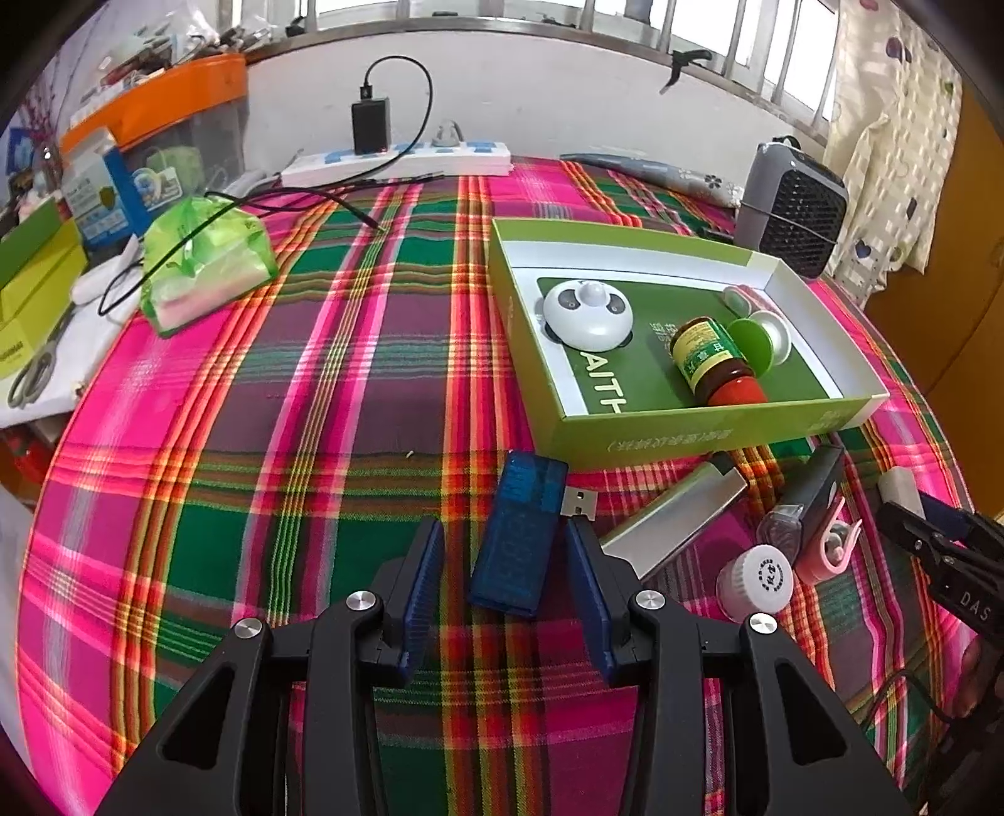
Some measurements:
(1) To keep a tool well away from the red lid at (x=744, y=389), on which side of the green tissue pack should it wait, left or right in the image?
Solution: left
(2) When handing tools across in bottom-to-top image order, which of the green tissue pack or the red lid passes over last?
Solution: the green tissue pack
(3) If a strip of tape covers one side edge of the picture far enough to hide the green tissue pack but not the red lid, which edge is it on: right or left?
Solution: left
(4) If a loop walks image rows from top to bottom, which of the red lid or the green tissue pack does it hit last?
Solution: the red lid
